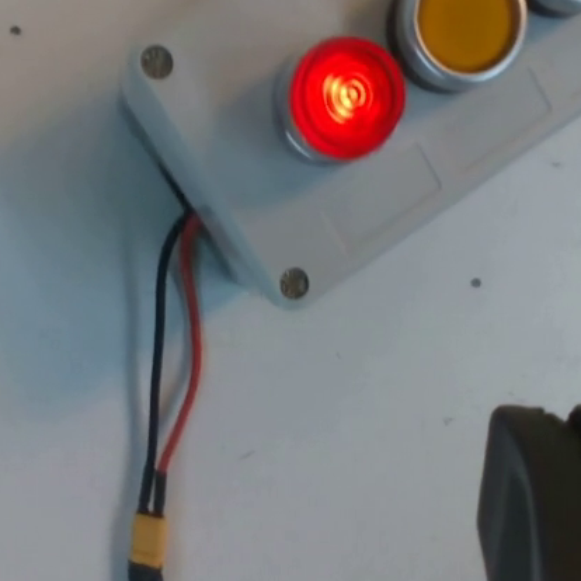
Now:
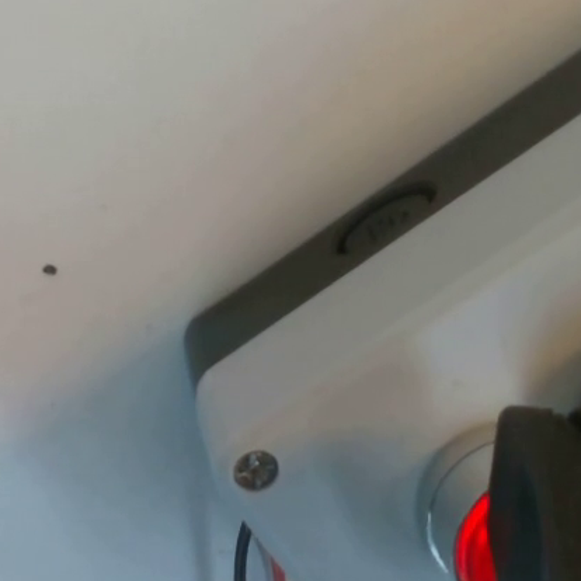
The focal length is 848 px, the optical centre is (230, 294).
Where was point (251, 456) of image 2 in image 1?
[153, 51]
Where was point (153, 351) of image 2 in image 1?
[93, 109]
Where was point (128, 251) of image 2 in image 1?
[78, 26]
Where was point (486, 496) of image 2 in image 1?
on the gripper
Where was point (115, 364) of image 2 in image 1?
[63, 116]
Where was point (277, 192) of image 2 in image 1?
out of view
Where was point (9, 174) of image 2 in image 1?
out of view
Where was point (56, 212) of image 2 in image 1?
out of view
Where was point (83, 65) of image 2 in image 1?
out of view
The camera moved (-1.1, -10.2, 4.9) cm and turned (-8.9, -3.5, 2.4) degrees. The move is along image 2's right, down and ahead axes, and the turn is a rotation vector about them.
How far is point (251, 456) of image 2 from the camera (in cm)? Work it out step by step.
In image 1: (153, 51)
Lens distortion: small
With the camera's turn undone = (153, 51) rotated by (8.9, 3.5, -2.4) degrees = (189, -95)
Parallax in y = -95 - 456 = -551 px
Pixels from centre = -95 - 294 = -389 px
Depth = (focal length * move down - pixels from centre * move ahead) / parallax = (848 * (-10.2) - (-389) * 4.9) / (-551) = (-8649.6 - (-1906.1)) / (-551) = -6743.5 / (-551) = 12.2 cm
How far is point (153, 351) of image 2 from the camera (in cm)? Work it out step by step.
In image 1: (93, 109)
Lens distortion: small
With the camera's turn undone = (93, 109) rotated by (8.9, 3.5, -2.4) degrees = (130, -28)
Parallax in y = -28 - 351 = -379 px
Pixels from centre = -28 - 294 = -322 px
Depth = (focal length * move down - pixels from centre * move ahead) / parallax = (848 * (-10.2) - (-322) * 4.9) / (-379) = (-8649.6 - (-1577.8)) / (-379) = -7071.8 / (-379) = 18.7 cm
